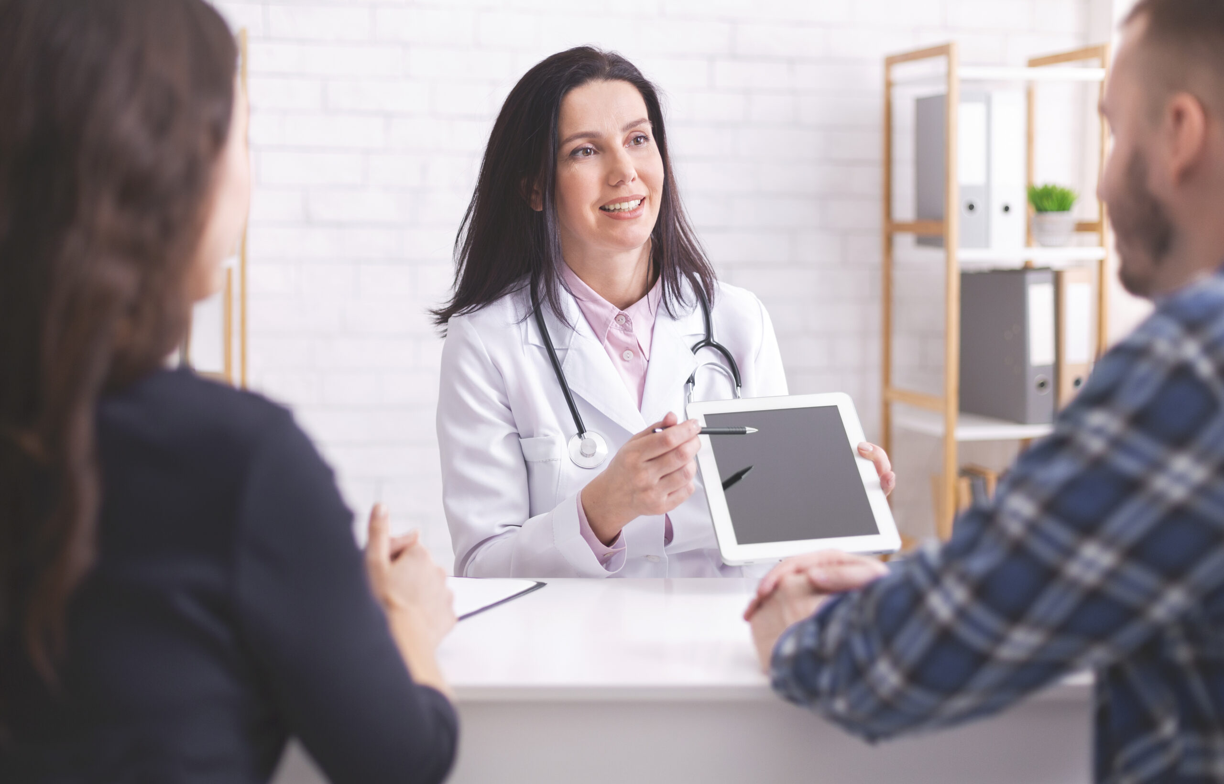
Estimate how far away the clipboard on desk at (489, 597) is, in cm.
128.7
